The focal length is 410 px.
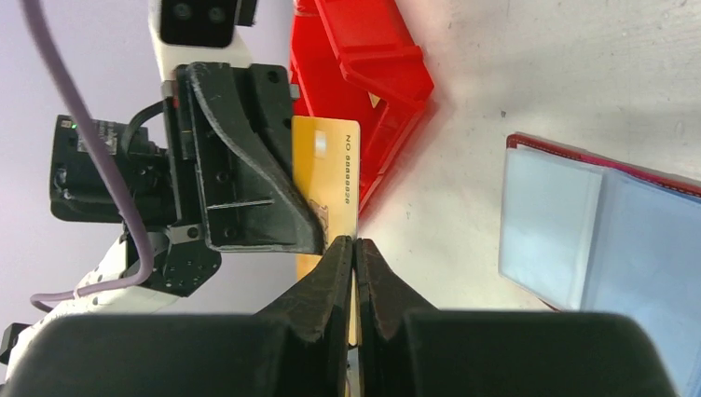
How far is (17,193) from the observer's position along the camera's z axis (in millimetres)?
677

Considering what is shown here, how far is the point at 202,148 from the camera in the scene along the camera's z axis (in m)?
0.209

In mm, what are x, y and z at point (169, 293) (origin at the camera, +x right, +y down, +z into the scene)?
(-154, 80, 349)

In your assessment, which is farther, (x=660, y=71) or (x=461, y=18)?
(x=461, y=18)

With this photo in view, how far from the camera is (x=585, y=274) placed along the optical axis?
8.84 inches

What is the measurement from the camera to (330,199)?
16.4cm

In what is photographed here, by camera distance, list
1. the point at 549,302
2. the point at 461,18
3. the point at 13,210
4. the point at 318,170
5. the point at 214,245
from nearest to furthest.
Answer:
the point at 318,170
the point at 214,245
the point at 549,302
the point at 461,18
the point at 13,210

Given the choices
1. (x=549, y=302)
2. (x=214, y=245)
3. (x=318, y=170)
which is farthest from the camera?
(x=549, y=302)

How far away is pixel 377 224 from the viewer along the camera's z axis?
0.552 metres

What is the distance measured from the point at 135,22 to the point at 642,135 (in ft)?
2.488

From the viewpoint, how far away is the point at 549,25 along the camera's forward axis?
22.0cm

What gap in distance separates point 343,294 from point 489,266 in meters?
0.263

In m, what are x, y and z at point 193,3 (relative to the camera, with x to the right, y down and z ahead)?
(-0.086, -0.107, 0.221)

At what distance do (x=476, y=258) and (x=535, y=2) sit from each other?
199mm

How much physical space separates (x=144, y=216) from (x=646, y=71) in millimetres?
311

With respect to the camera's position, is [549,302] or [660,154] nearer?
[660,154]

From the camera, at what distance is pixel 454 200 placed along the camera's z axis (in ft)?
1.163

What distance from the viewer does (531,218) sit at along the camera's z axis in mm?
259

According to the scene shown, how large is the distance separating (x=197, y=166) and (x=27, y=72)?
0.640 metres

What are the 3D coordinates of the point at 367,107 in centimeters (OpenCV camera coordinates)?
(2.0, -10.2, 45.4)

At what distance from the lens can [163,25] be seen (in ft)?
0.725

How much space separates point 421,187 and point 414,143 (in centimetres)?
4.6
